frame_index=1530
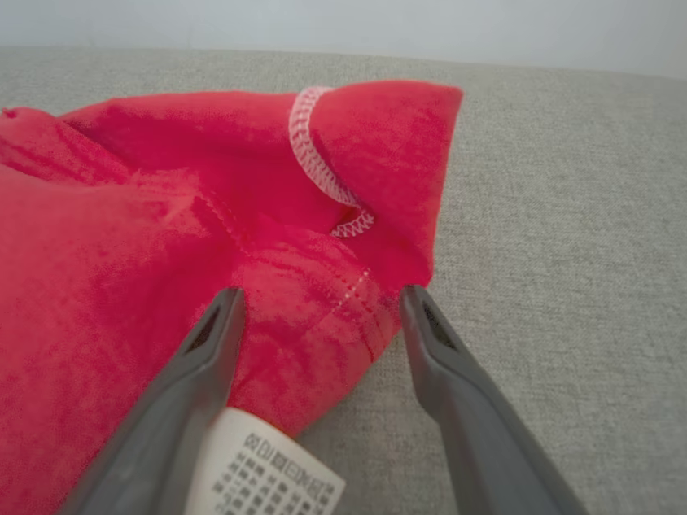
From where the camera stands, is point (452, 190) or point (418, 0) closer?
point (452, 190)
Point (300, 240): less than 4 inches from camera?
no
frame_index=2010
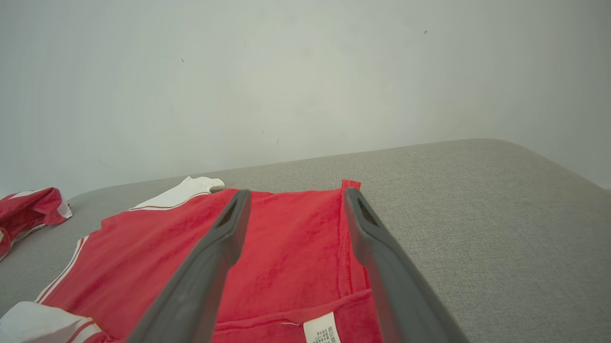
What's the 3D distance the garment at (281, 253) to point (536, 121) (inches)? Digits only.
28.1
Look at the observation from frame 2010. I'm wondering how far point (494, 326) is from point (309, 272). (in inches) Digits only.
5.9
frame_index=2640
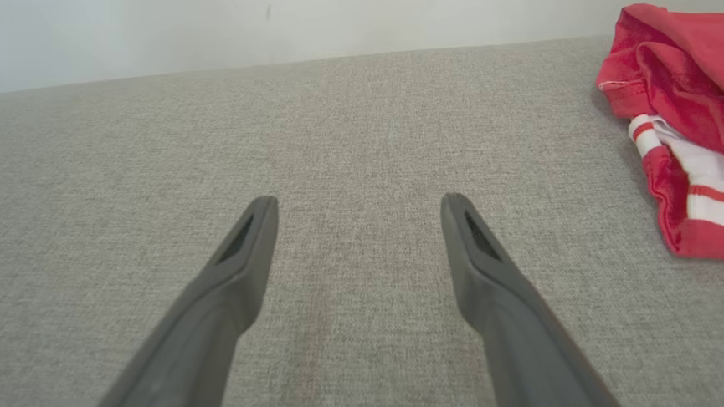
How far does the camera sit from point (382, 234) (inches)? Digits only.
6.5
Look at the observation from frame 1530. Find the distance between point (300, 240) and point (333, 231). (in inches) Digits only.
0.4
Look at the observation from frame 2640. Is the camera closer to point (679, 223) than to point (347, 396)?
no
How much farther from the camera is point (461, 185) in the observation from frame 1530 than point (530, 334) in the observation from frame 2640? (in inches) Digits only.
3.9
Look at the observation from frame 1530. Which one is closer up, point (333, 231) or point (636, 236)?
point (333, 231)
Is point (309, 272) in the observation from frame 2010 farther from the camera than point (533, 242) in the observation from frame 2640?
yes
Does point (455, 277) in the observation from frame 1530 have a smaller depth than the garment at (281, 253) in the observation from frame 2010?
yes
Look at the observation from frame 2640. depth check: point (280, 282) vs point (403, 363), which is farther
point (280, 282)
